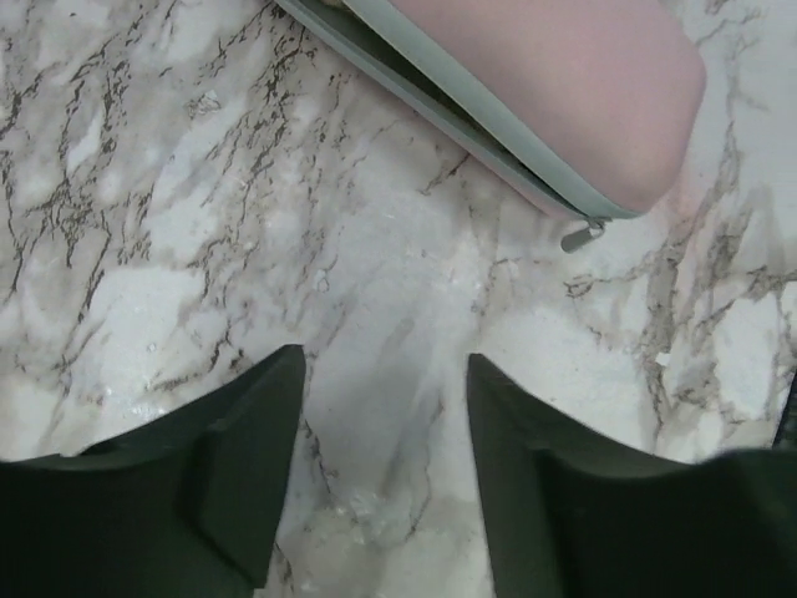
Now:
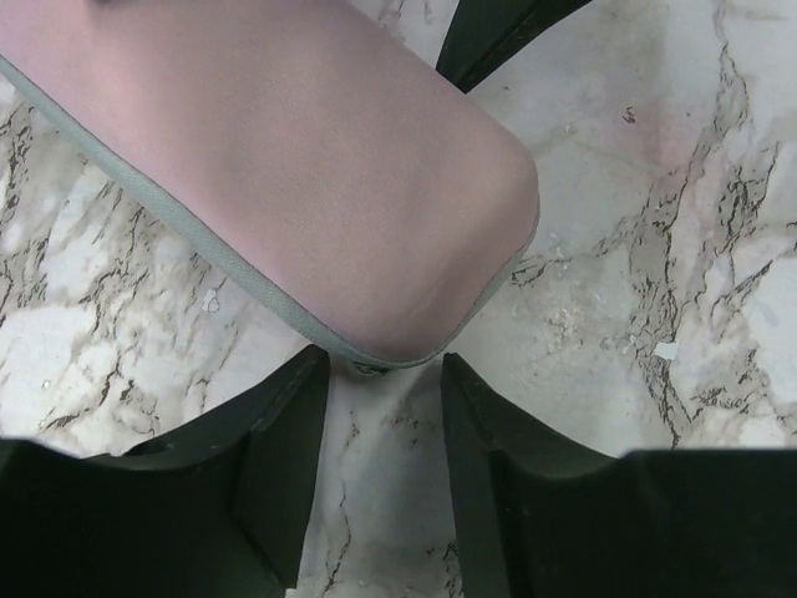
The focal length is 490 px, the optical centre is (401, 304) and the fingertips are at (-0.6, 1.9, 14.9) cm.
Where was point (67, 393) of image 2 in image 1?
[175, 357]
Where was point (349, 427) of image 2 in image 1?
[436, 406]
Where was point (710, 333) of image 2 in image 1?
[691, 348]
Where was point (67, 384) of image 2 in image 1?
[175, 348]
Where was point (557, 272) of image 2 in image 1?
[600, 290]
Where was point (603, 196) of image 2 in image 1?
[638, 232]
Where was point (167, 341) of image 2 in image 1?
[277, 315]
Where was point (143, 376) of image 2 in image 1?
[253, 347]
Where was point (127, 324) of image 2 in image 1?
[237, 294]
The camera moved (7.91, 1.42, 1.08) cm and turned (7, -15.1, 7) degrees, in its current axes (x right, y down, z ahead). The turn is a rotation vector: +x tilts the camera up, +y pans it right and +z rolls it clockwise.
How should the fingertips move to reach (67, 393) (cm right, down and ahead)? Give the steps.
Match in image 1: (175, 357)
Lens distortion: small
Without the rotation = (175, 357) rotated by (-7, 15.1, -7) degrees = (325, 430)
Shift in x = 325 - 67 = 258 px
Pixels from centre = 325 - 401 = -76 px
Depth = (focal length * move right - pixels from centre * move ahead) / shift = (490 * 7.91 - (-76) * 1.08) / 258 = (3875.9 - (-82.08)) / 258 = 3957.98 / 258 = 15.3 cm
Right of the camera: about -10.6 cm
Down from the camera: about 2.8 cm
Offset = (right, down, depth) - fingertips = (-10.6, 2.8, 15.3) - (-0.6, 1.9, 14.9) = (-10.0, 0.9, 0.4) cm
Between the fingers? no
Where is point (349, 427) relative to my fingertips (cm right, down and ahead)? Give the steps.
Match in image 1: (436, 406)
Lens distortion: small
Without the rotation = (436, 406) rotated by (-7, 15.1, -7) degrees = (593, 465)
Shift in x = 593 - 349 = 244 px
Pixels from centre = 593 - 401 = 192 px
Depth = (focal length * move right - pixels from centre * move ahead) / shift = (490 * 7.91 - 192 * 1.08) / 244 = (3875.9 - 207.36) / 244 = 3668.54 / 244 = 15.0 cm
Right of the camera = (x - centre x) * depth / focal length = (349 - 401) * 15.0 / 490 = -1.6 cm
Down from the camera = (y - centre y) * depth / focal length = (427 - 304) * 15.0 / 490 = 3.8 cm
Offset = (right, down, depth) - fingertips = (-1.6, 3.8, 15.0) - (-0.6, 1.9, 14.9) = (-1.0, 1.9, 0.1) cm
Between the fingers? maybe
